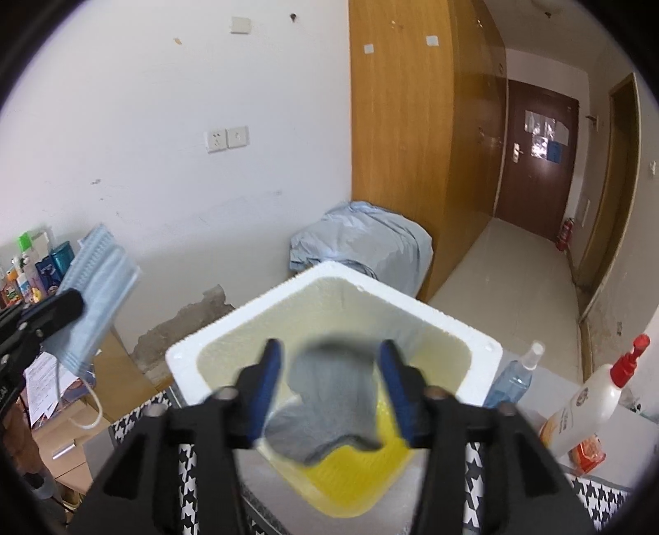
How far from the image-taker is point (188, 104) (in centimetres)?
63.0

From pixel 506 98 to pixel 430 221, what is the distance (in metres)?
2.778

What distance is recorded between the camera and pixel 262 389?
85 mm

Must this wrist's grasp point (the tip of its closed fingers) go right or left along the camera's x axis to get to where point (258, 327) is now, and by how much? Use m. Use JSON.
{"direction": "left", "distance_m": 0.057}

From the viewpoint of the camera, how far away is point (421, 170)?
43.86 inches

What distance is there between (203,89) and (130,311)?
894 millimetres

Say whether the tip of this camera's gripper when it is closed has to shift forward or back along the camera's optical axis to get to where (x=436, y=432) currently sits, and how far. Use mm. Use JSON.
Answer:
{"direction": "back", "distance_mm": 70}

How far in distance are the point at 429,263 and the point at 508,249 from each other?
1653 mm

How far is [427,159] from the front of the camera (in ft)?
3.497

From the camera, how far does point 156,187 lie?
692 millimetres

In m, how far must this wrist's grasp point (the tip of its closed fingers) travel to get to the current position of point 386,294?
0.090

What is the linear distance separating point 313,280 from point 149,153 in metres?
0.839

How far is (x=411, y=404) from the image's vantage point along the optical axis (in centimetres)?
7.5

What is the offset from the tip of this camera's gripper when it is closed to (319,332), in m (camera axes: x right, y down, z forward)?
(-0.011, 0.016, 0.122)

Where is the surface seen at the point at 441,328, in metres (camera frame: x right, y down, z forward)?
(0.080, 0.035, 0.167)

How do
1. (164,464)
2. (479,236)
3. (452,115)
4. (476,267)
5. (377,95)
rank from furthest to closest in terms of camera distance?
1. (479,236)
2. (476,267)
3. (377,95)
4. (452,115)
5. (164,464)

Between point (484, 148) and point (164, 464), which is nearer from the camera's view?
point (164, 464)

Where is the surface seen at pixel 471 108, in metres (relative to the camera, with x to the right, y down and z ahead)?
(0.805, -0.974, 1.017)

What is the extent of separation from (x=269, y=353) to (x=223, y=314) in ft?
3.772

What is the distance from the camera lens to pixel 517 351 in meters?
1.163

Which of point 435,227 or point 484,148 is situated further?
point 484,148

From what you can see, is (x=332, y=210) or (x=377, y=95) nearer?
(x=377, y=95)

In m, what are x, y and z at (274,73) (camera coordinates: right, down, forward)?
(-0.235, -0.888, 0.794)

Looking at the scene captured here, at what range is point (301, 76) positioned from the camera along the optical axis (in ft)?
2.894

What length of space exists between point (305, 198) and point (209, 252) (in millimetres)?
557

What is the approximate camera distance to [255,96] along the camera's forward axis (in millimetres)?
797

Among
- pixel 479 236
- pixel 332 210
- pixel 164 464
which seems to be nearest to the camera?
pixel 164 464
